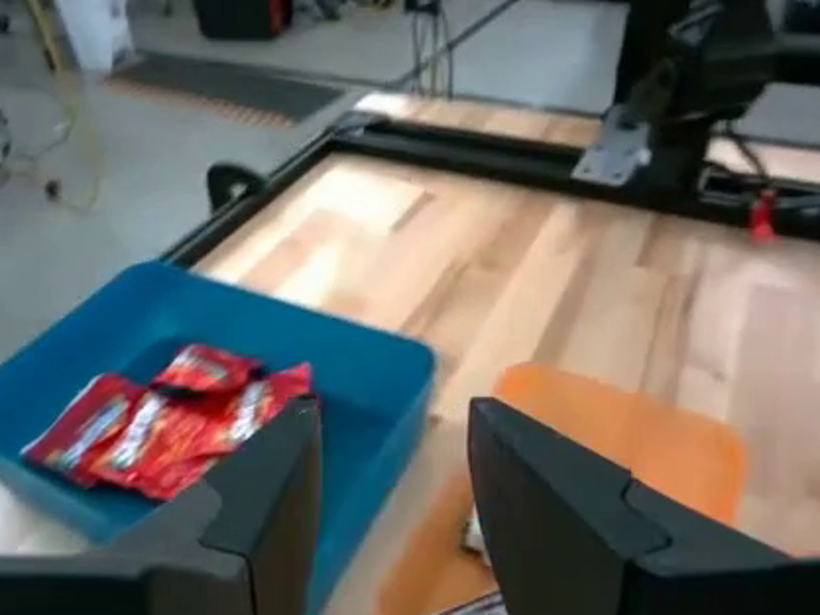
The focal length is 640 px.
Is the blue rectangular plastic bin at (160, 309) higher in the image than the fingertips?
Yes.
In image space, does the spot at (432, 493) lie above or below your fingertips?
Below.
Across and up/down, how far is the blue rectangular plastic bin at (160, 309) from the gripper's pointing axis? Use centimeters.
Left: 15.3 cm, down: 11.5 cm.
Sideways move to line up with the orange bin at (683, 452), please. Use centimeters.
Right: 17.7 cm.
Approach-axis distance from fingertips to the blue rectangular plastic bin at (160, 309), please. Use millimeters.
380 mm.
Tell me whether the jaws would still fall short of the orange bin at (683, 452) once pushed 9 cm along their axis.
Yes.
